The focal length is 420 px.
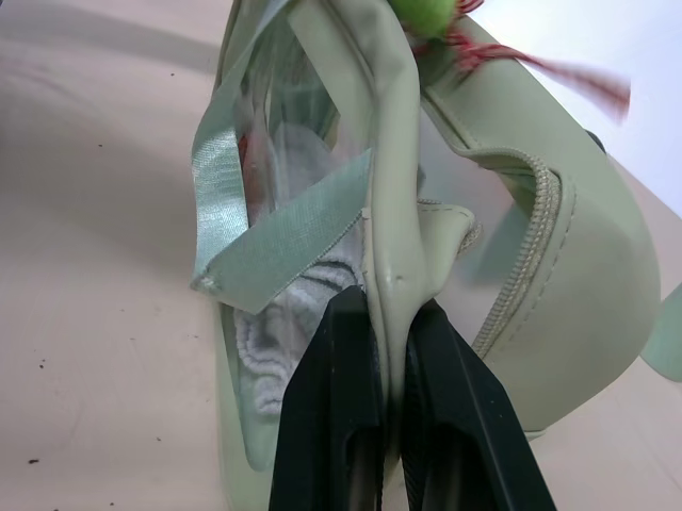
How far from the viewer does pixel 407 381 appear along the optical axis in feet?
0.221

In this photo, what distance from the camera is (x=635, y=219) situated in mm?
96

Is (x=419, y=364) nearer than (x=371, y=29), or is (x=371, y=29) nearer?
(x=419, y=364)

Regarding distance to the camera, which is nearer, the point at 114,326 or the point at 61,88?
the point at 114,326

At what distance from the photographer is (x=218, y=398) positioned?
182mm

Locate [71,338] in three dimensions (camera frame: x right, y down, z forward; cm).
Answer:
(-11.4, 3.6, 17.9)

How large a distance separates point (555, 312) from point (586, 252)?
1.5 centimetres

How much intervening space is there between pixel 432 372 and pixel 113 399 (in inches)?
6.08

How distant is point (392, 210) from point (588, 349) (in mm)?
63

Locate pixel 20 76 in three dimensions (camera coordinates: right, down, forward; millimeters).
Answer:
(-215, -122, 282)

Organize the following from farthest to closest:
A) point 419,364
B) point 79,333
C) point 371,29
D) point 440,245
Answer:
point 79,333 → point 371,29 → point 440,245 → point 419,364

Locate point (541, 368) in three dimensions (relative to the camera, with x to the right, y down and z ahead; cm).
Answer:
(5.1, 2.8, 10.3)

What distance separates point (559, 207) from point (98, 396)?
0.581 feet

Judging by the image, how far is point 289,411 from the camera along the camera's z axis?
6.3 cm

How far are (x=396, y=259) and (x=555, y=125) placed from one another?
68 mm

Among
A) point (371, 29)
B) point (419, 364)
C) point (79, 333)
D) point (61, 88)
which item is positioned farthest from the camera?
point (61, 88)

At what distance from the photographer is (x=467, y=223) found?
8.8 centimetres

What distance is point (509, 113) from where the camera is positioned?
0.380 feet

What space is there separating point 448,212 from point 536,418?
0.069 meters

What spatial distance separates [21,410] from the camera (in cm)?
15.5

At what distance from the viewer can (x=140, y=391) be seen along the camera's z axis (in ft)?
0.573

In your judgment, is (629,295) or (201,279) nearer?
(629,295)

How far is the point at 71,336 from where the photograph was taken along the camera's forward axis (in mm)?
179
